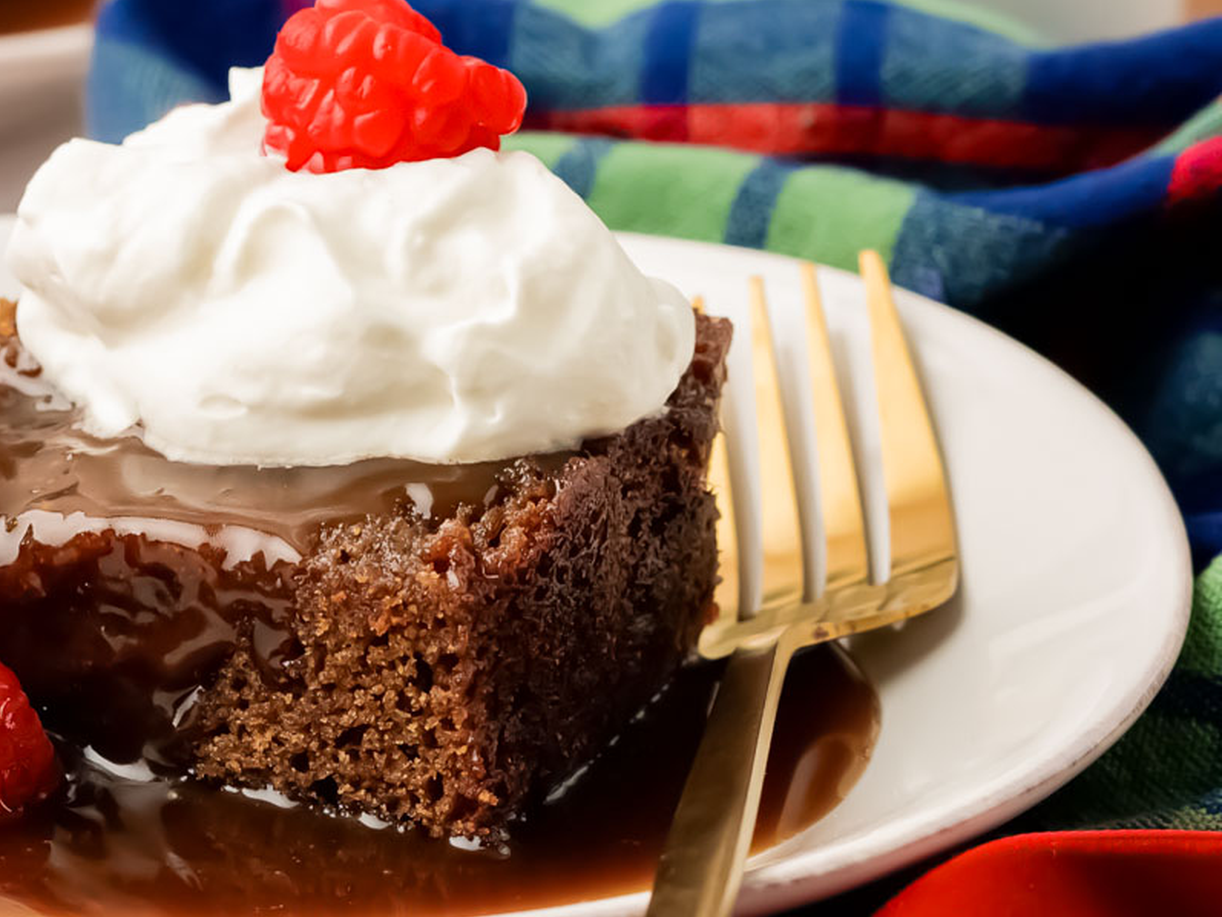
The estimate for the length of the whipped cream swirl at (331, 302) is 0.068 m.
